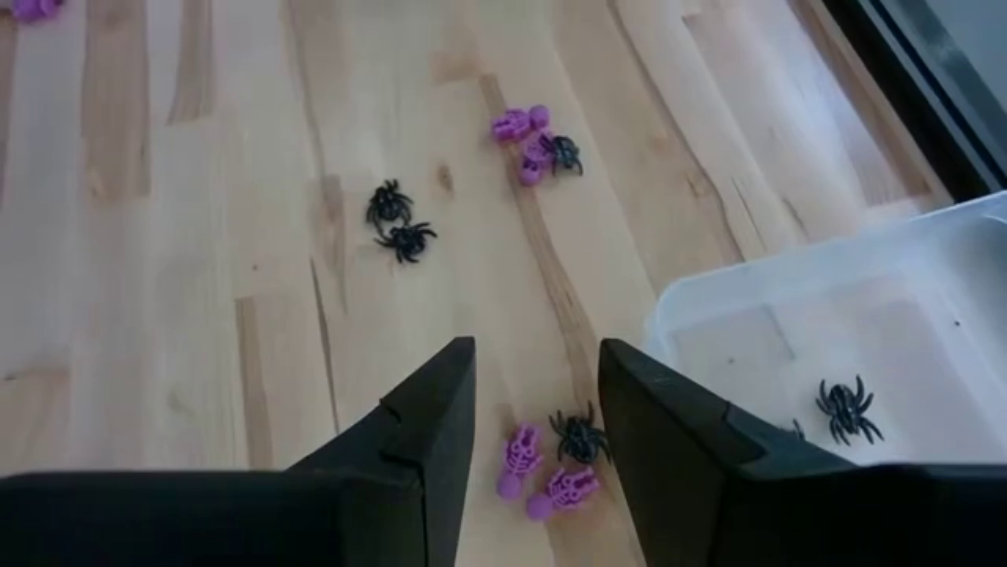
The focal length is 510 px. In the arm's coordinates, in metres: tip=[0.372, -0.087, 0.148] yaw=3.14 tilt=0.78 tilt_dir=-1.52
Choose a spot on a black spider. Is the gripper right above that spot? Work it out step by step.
Black spider: at (845, 405)
Where the gripper would land: (539, 444)
Error right in the picture ≈ 0.149 m
Error up in the picture ≈ 0.017 m
Picture right, in the arm's axes = (cos(yaw), sin(yaw)) = (cos(3.14), sin(3.14)) = (-1.000, 0.002)
Picture up, in the arm's axes = (-sin(yaw), cos(yaw)) = (-0.002, -1.000)
Move = error right × picture right + error up × picture up = 0.149 × (-1.000, 0.002) + 0.017 × (-0.002, -1.000) = (-0.149, -0.017) m
Target = tip + move = (0.372, -0.087) + (-0.149, -0.017) = (0.223, -0.104) m
Length of the move = √((-0.149)² + (-0.017)²) = 0.150 m
Lined up (within 0.02 m)? 0.150 ≥ 0.02, so no
